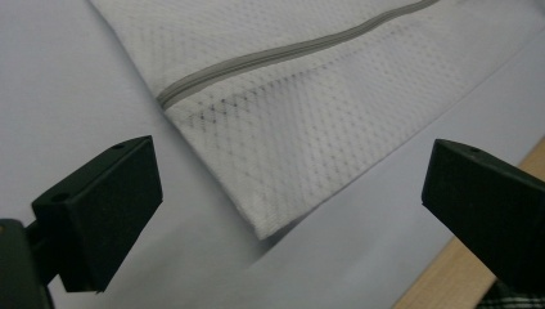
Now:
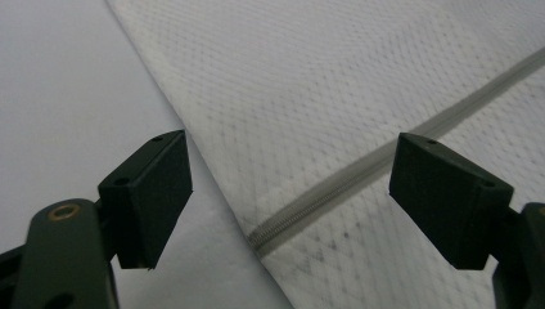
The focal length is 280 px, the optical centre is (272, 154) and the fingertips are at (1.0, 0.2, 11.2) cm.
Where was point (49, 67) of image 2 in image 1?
out of view
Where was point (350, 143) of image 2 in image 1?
[247, 42]
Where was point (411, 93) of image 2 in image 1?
[304, 21]
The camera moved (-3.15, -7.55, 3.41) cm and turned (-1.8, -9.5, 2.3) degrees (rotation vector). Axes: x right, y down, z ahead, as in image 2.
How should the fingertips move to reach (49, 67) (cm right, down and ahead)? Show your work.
Same point in image 1: out of view, so can't triangulate
Depth by eye ≈ 17.6 cm
Right of the camera ≈ -14.2 cm
Down from the camera ≈ -5.5 cm
Offset = (right, down, depth) - fingertips = (-14.2, -5.5, 17.6) - (1.0, 0.2, 11.2) = (-15.2, -5.7, 6.4) cm
Between the fingers? no
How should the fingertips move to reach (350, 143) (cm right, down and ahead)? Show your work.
Same point in image 1: (247, 42)
Lens distortion: small
Corrected for the turn = (247, 42) rotated by (1.8, 9.5, -2.3) degrees = (289, 32)
Shift in y = 32 - 143 = -111 px
Pixels from centre = 32 - 154 = -122 px
Depth = (focal length * move down - pixels from centre * move ahead) / shift = (280 * (-7.55) - (-122) * 3.41) / (-111) = (-2114 - (-416.02)) / (-111) = -1697.98 / (-111) = 15.3 cm
Right of the camera = (x - centre x) * depth / focal length = (350 - 272) * 15.3 / 280 = 4.3 cm
Down from the camera = (y - centre y) * depth / focal length = (143 - 154) * 15.3 / 280 = -0.6 cm
Offset = (right, down, depth) - fingertips = (4.3, -0.6, 15.3) - (1.0, 0.2, 11.2) = (3.3, -0.8, 4.1) cm
Between the fingers? no
